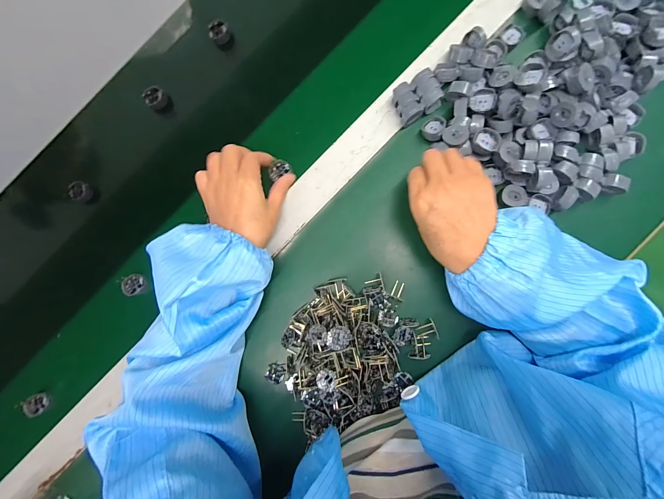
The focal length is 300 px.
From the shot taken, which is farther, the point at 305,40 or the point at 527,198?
the point at 305,40

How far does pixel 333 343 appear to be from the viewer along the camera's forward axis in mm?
342

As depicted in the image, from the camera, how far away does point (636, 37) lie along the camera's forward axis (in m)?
0.340

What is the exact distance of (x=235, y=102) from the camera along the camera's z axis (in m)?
0.819

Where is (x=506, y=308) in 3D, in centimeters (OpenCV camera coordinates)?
(15.9, 5.4, 27.5)

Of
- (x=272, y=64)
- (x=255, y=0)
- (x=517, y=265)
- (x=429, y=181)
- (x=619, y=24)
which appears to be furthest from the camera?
(x=272, y=64)

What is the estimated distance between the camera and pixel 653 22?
33.2cm

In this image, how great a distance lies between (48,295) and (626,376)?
102.6 centimetres

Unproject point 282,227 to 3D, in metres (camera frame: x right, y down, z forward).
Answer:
(-0.063, -0.028, 0.382)

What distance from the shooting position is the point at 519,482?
19.7 cm

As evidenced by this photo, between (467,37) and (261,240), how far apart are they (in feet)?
1.136

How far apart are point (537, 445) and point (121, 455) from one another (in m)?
0.359

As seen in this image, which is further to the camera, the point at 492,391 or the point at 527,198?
the point at 527,198

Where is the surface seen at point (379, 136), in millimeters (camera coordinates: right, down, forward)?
(60, -142, 382)

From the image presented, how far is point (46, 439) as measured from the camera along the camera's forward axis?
15.55 inches

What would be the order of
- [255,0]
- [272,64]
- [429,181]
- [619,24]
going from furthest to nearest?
[272,64]
[255,0]
[619,24]
[429,181]

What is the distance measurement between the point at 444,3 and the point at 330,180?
273mm

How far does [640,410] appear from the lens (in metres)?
0.195

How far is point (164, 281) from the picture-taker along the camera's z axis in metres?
0.292

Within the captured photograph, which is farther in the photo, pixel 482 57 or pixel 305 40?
pixel 305 40

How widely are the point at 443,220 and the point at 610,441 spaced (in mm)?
190

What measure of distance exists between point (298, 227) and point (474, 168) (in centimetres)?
20.9

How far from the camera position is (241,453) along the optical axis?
32.1 cm
